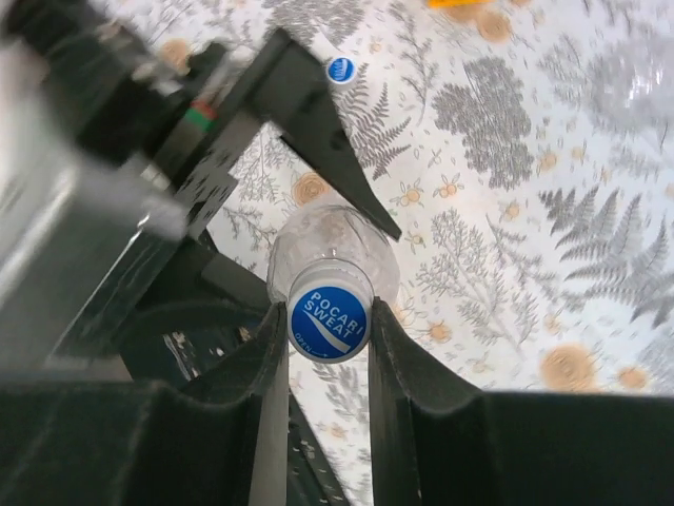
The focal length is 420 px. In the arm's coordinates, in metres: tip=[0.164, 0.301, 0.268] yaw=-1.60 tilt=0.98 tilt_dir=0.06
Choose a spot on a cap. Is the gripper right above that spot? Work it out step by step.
Cap: at (331, 297)
Where the gripper would land: (333, 310)
Gap right in the image ≈ 0.002 m
Gap up in the image ≈ 0.005 m
Image right, in the arm's axes = (cos(yaw), sin(yaw)) = (cos(-1.60), sin(-1.60)) = (-0.029, -1.000)
Image up, in the arm's axes = (-sin(yaw), cos(yaw)) = (1.000, -0.029)
Move = gap right × image right + gap up × image up = 0.002 × (-0.029, -1.000) + 0.005 × (1.000, -0.029) = (0.005, -0.002) m
Goal = tip + move = (0.164, 0.301) + (0.005, -0.002) = (0.169, 0.299) m
Distance to move = √(0.005² + (-0.002)²) = 0.005 m
Lined up (within 0.02 m)? 0.005 < 0.02, so yes
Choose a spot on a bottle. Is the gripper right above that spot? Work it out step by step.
Bottle: at (331, 263)
Where the gripper would land: (333, 310)
Gap right in the image ≈ 0.001 m
Gap up in the image ≈ 0.017 m
Image right, in the arm's axes = (cos(yaw), sin(yaw)) = (cos(-1.60), sin(-1.60)) = (-0.029, -1.000)
Image up, in the arm's axes = (-sin(yaw), cos(yaw)) = (1.000, -0.029)
Move = gap right × image right + gap up × image up = 0.001 × (-0.029, -1.000) + 0.017 × (1.000, -0.029) = (0.017, -0.001) m
Goal = tip + move = (0.164, 0.301) + (0.017, -0.001) = (0.181, 0.300) m
Distance to move = √(0.017² + (-0.001)²) = 0.017 m
Lined up (within 0.02 m)? 0.017 < 0.02, so yes
